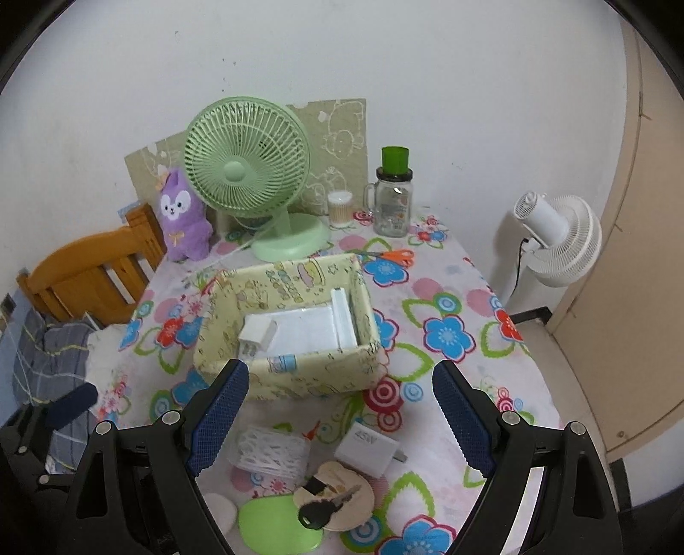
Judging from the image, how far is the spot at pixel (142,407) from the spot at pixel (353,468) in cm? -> Approximately 32.4 centimetres.
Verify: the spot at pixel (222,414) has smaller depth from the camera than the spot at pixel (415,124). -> Yes.
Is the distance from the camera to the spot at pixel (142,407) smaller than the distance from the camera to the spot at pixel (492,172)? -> Yes.
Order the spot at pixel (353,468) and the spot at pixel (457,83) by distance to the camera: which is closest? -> The spot at pixel (353,468).
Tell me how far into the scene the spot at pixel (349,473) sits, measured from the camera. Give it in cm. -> Approximately 23.1 centimetres.
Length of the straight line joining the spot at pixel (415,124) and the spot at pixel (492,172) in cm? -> Approximately 27.8 centimetres.
